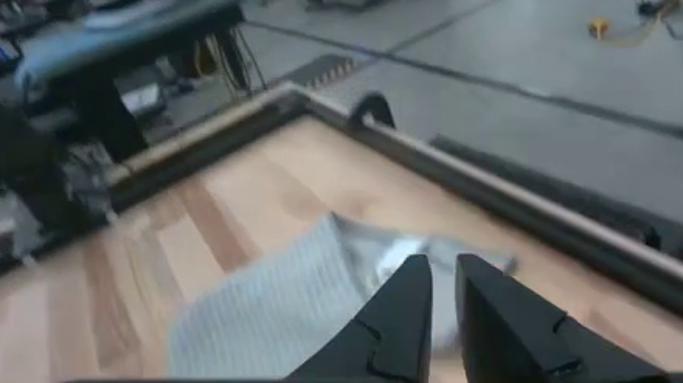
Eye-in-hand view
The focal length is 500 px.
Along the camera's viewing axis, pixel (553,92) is 93.5 inches out.
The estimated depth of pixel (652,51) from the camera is 93.7 inches.
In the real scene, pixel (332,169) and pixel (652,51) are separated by 96.5 inches, point to point.
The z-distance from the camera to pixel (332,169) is 24.9 inches.
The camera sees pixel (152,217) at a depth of 26.8 inches.
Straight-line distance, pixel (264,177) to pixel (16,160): 11.2 inches.
